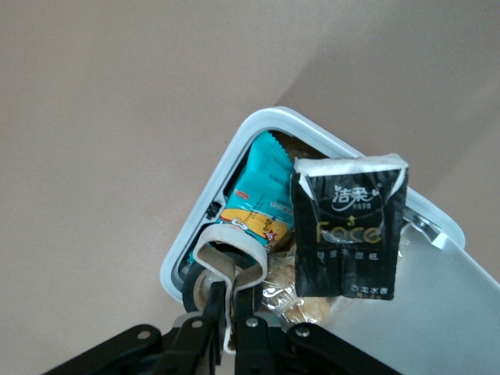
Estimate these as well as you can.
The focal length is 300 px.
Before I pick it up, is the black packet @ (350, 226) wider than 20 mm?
yes
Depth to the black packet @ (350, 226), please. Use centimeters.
approximately 14 cm
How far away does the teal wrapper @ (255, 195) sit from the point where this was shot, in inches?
approximately 7 in
